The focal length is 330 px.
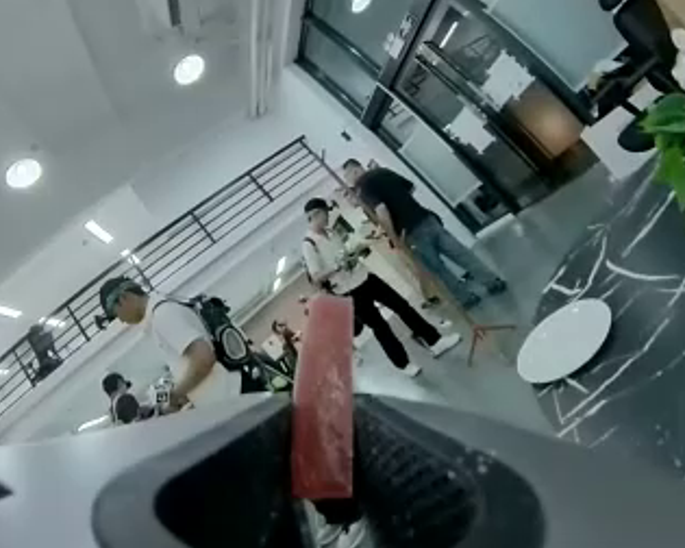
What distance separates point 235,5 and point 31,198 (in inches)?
188.19

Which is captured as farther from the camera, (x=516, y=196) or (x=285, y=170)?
(x=285, y=170)

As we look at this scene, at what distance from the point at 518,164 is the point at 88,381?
21.975ft

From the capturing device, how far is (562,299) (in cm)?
53.3

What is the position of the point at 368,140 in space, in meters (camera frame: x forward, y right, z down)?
(5.084, 0.449, -2.180)

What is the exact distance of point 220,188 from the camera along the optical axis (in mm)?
5377

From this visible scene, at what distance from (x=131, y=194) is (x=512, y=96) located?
20.606 feet

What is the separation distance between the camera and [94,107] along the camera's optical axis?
13.350 ft

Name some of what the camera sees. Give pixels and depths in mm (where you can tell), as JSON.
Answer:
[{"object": "meat", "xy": [322, 409]}, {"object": "white plate", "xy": [564, 340], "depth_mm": 431}]

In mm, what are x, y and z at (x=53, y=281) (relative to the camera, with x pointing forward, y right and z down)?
(4818, -5305, 285)

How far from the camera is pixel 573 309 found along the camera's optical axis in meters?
0.464

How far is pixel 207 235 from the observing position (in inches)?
201.58

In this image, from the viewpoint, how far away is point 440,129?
167.44 inches

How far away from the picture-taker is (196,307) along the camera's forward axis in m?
1.504

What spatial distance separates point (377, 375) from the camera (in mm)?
3480

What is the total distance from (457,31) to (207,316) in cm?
386.7

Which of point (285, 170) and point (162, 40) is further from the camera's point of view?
point (285, 170)

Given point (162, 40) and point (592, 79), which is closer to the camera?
point (592, 79)
